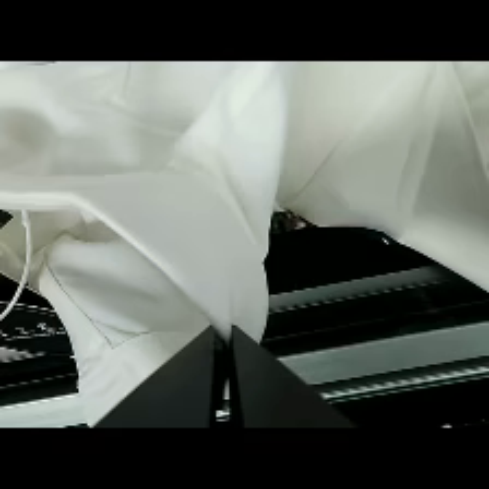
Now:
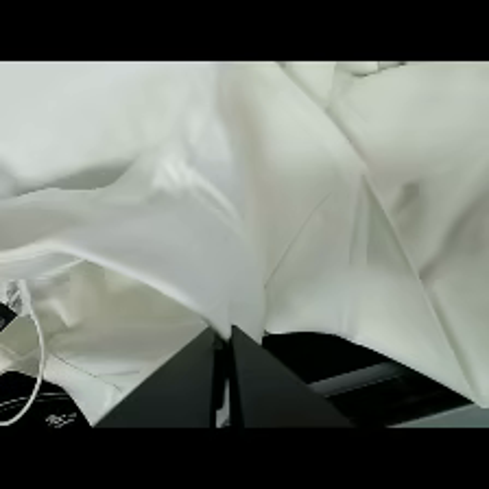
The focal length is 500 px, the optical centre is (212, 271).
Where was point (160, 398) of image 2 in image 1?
on the gripper
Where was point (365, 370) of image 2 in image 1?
[401, 275]
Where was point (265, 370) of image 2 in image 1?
on the gripper
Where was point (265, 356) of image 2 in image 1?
on the gripper
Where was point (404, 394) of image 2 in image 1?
[439, 303]
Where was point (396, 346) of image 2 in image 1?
[441, 251]
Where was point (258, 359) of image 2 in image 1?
on the gripper
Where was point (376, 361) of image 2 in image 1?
[414, 266]
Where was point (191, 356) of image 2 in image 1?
on the gripper
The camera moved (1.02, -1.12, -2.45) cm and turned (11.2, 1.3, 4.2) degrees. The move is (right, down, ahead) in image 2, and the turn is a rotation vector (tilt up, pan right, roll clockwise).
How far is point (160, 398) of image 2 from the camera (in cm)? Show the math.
Match in image 1: it moves with the camera, so can't triangulate
Depth by eye ≈ 13.7 cm
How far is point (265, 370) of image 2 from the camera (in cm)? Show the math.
Match in image 1: it moves with the camera, so can't triangulate
Depth by eye ≈ 15.3 cm
